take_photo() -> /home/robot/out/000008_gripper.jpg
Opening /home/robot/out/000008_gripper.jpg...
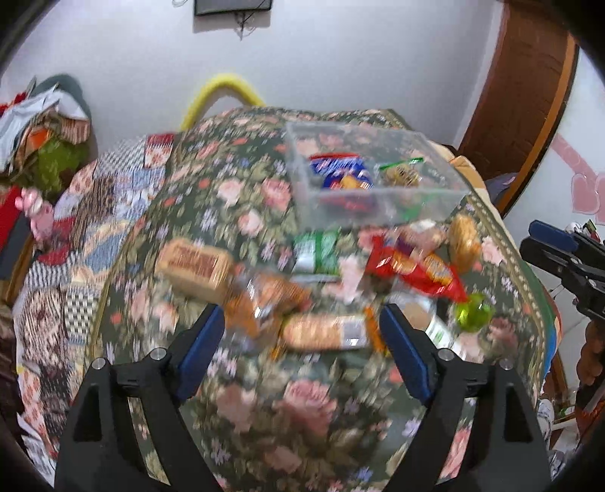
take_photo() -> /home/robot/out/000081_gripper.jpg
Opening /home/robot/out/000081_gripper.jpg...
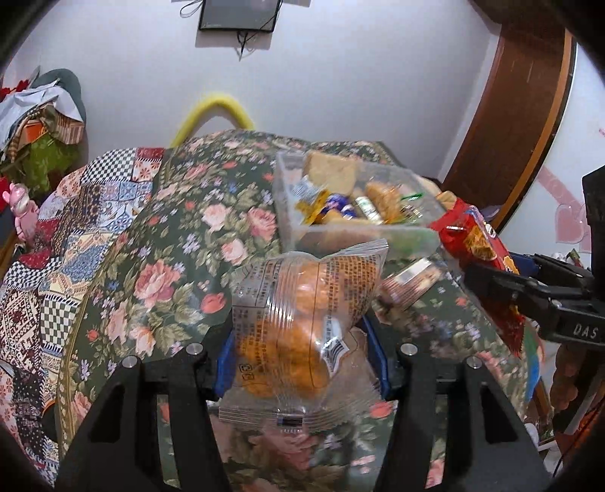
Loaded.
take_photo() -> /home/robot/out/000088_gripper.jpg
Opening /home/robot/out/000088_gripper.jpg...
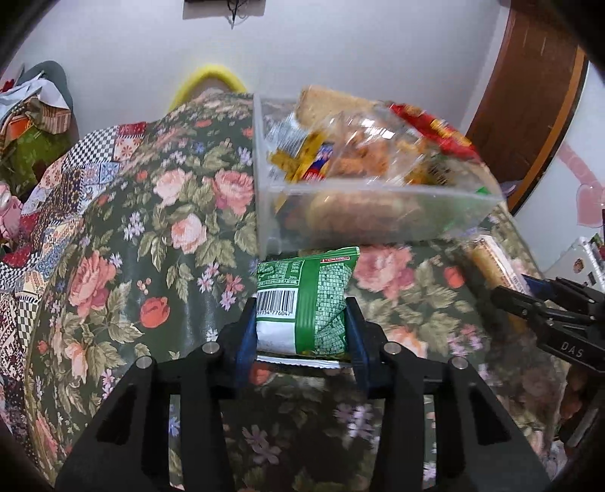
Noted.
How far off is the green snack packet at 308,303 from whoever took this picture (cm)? Roughly 10.6 centimetres from the viewpoint.
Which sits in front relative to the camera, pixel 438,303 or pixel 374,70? Pixel 438,303, it seems.
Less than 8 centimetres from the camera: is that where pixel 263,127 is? no
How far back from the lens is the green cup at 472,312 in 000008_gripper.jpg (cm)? It's about 20.6 centimetres away.
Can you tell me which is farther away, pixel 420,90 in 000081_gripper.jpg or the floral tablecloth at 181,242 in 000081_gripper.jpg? Pixel 420,90 in 000081_gripper.jpg sits farther back.
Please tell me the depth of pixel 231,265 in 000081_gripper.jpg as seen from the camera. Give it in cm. The depth is 27.2 centimetres.
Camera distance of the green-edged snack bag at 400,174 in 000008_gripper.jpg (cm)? The depth is 32.2 centimetres.
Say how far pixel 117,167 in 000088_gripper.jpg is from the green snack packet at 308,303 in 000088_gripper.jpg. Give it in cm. roughly 74.6 centimetres
